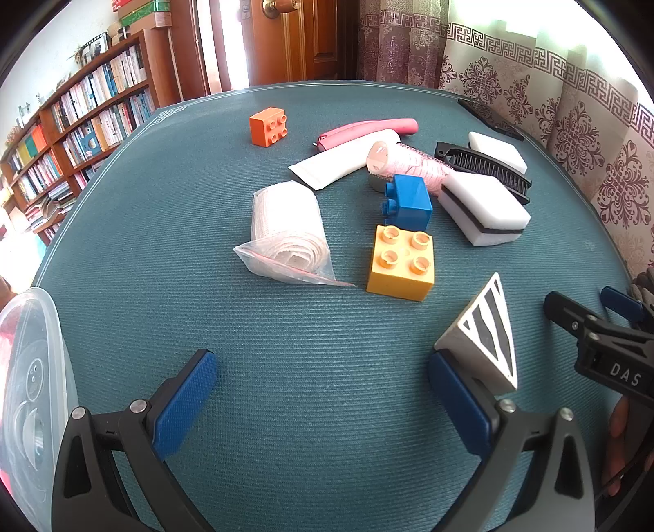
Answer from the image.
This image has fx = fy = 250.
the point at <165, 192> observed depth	18.7 cm.
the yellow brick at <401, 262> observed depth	11.7 cm.
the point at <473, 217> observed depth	13.7 cm.
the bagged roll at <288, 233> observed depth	10.4 cm.
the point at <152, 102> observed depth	72.1 cm.
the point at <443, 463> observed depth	7.9 cm.
